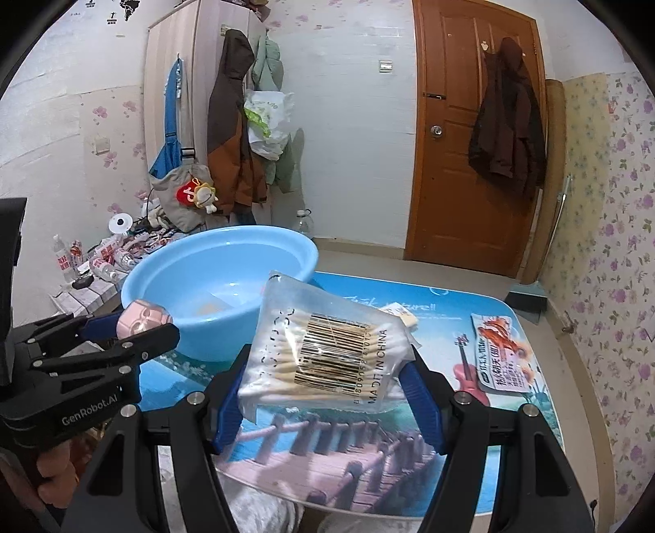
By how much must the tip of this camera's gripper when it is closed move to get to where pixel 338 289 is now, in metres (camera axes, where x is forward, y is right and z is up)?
(0.277, 0.015, 0.023)

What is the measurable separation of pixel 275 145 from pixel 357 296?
1.027 m

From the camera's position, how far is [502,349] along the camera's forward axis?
26.2 cm

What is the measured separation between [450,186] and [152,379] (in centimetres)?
163.6

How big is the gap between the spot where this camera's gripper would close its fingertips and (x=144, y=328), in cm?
12.5

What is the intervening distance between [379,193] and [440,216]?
1.376 feet

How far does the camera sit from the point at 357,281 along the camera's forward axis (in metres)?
0.427

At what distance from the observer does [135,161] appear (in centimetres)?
93.7

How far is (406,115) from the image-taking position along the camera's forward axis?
1204 millimetres

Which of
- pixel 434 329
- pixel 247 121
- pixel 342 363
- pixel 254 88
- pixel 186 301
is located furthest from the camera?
pixel 254 88

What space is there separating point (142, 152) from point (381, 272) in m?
1.614

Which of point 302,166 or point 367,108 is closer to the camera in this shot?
point 367,108

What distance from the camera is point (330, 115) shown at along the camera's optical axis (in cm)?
132.0

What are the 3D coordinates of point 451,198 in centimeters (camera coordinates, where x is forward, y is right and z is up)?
(138.1, 77.4, 51.9)

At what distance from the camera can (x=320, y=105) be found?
4.260 feet

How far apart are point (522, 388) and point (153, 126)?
1.622 m

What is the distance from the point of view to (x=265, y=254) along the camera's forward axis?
38.3 cm

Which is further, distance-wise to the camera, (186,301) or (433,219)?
(433,219)

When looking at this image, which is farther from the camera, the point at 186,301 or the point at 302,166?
the point at 302,166

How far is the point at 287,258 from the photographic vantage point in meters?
0.359

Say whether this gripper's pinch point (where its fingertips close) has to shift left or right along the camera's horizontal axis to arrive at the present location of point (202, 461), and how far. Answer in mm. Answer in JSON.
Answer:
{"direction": "left", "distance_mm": 33}

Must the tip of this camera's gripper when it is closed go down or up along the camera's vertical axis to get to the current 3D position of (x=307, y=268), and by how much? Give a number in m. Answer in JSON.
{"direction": "up", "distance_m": 0.050}

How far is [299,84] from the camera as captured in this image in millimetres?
1241

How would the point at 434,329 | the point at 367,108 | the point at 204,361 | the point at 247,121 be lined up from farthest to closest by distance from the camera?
the point at 367,108, the point at 247,121, the point at 434,329, the point at 204,361

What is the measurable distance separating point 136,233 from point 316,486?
48.25 inches

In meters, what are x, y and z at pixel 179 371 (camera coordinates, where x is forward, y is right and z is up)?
(0.245, -0.176, -0.106)

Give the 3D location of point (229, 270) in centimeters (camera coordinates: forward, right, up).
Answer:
(38.9, -16.1, 1.8)
